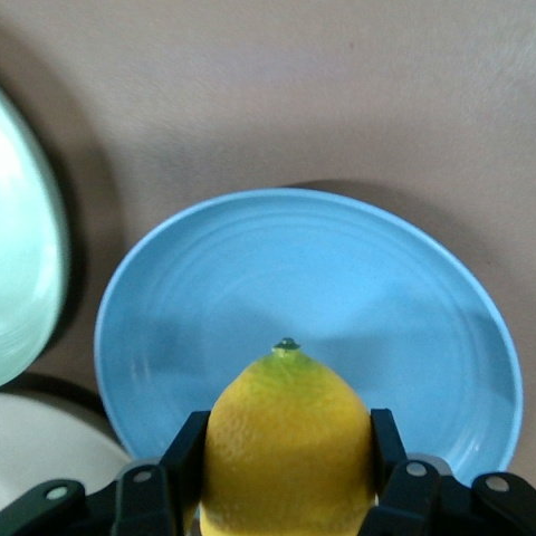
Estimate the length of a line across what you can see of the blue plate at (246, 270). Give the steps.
Real size ≈ 17.4 cm
Opposite edges: (99, 314), (512, 346)
Size in pixels = √((512 - 99)² + (346 - 314)²) = 414 px
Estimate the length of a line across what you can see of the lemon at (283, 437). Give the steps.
Real size ≈ 5.0 cm
Opposite edges: (207, 437), (370, 437)
Size in pixels = 370 - 207 = 163 px
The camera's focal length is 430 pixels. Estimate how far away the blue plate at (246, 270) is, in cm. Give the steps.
Distance from the camera = focal length · real size / size in pixels = 430 · 17.4 / 414 = 18.1 cm
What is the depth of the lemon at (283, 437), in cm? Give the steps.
Distance from the camera = focal length · real size / size in pixels = 430 · 5.0 / 163 = 13.2 cm
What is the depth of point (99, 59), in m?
0.184
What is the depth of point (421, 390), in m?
0.196
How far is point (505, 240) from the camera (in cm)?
18.0
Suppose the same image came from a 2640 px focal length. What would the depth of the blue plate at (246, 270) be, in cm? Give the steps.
Distance from the camera = focal length · real size / size in pixels = 2640 · 17.4 / 414 = 111.0 cm
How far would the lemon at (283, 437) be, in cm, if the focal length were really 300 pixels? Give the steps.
Distance from the camera = focal length · real size / size in pixels = 300 · 5.0 / 163 = 9.2 cm
